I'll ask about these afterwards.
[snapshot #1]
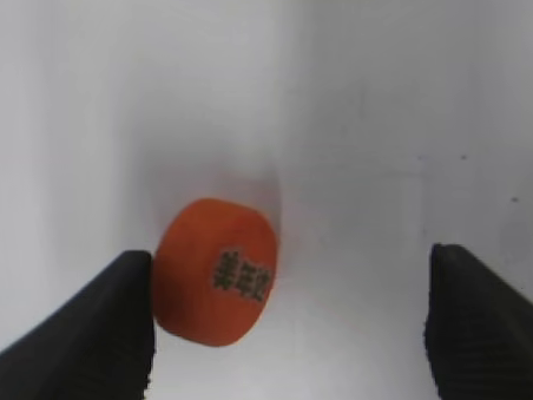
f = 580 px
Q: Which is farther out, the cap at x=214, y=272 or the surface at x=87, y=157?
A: The surface at x=87, y=157, by depth.
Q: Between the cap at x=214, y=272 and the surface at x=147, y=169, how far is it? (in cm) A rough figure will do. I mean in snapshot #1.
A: Approximately 4 centimetres.
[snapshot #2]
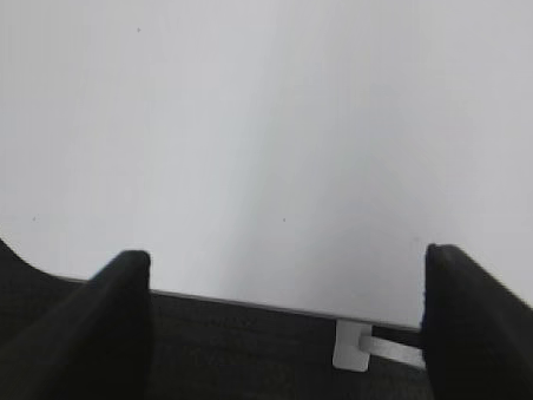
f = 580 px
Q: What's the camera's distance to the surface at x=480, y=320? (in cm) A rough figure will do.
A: Maybe 9 centimetres.
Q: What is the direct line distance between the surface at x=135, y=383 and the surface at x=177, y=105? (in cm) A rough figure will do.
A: Just about 25 centimetres.
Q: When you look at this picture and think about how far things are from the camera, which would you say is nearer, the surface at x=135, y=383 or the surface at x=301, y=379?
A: That would be the surface at x=135, y=383.
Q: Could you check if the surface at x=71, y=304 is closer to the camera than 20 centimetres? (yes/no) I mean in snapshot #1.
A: Yes.
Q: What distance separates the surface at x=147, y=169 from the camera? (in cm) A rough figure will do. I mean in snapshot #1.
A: Around 14 centimetres.
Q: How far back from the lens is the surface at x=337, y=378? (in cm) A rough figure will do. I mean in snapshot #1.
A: It's about 14 centimetres away.
